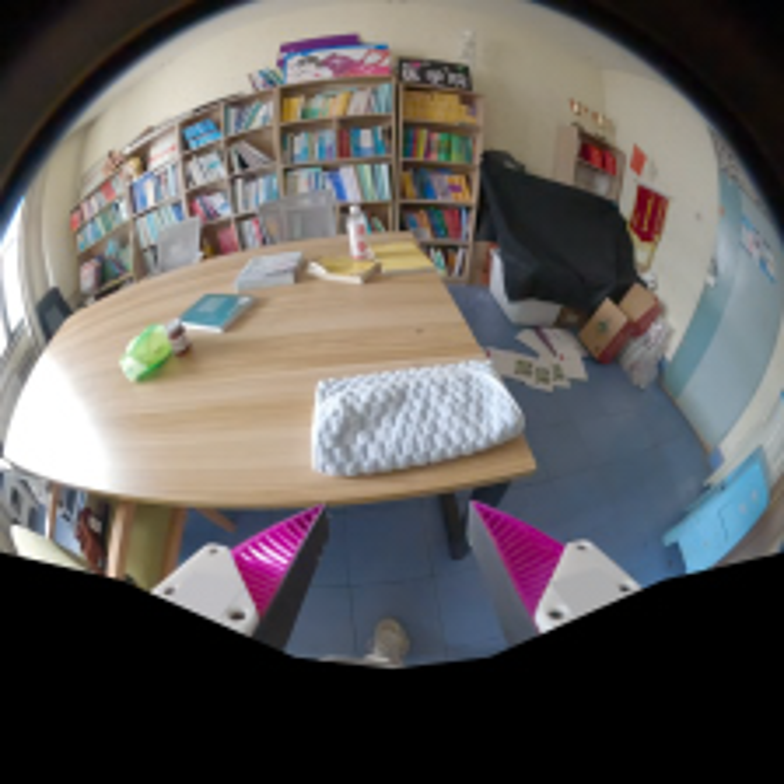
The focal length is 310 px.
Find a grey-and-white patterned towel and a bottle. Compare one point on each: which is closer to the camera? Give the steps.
Grey-and-white patterned towel: pixel (418, 418), depth ≈ 49.9 cm
Bottle: pixel (355, 236), depth ≈ 93.9 cm
Depths: 49.9 < 93.9
Closer: grey-and-white patterned towel
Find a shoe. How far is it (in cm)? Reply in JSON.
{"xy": [386, 642], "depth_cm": 66.6}
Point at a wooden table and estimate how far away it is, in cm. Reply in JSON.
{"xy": [211, 404], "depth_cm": 56.6}
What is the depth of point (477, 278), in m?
2.389
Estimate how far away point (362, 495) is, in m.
0.443
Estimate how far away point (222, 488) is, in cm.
43.6
